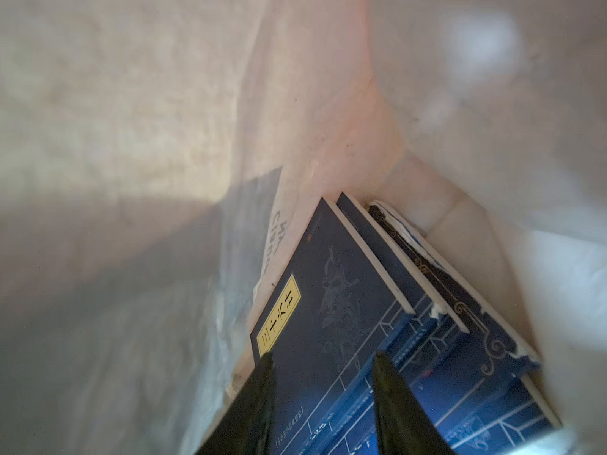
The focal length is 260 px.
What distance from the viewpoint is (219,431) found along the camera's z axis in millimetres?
63

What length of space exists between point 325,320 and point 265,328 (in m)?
0.072

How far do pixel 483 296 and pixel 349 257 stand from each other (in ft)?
0.268

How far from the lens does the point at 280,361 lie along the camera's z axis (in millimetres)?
199

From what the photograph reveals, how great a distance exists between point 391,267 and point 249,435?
0.109m

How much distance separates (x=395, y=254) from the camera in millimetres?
149

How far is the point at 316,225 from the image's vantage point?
19.6 centimetres

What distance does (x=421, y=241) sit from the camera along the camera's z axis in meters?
0.162

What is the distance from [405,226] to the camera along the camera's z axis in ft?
0.567

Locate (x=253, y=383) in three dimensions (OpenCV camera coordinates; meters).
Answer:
(-0.015, 0.043, 0.078)

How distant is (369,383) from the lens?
14.2cm

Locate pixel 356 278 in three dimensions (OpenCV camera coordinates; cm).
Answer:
(3.3, 3.0, 15.8)

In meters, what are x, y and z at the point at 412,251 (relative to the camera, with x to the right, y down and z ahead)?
(0.070, 0.014, 0.160)

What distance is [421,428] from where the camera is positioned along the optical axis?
6.0 cm

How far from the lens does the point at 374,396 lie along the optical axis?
0.291 feet
